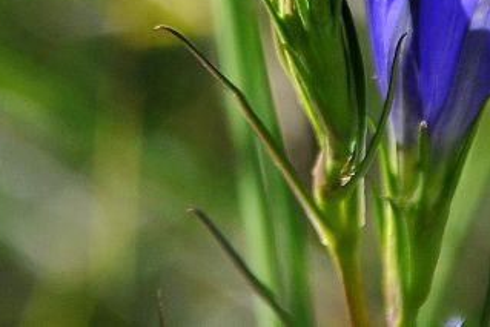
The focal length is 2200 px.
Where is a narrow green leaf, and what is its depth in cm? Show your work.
Pixel: (258, 132)
Edge pixels: (168, 25), (327, 234)
Size in pixels = √((327 - 168)² + (234 - 25)²) = 263 px
True size ≈ 2.2 cm
Distance = focal length · true size / size in pixels = 2200 · 2.2 / 263 = 18.4 cm
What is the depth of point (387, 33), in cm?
19.7
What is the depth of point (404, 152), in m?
0.196
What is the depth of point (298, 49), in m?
0.184
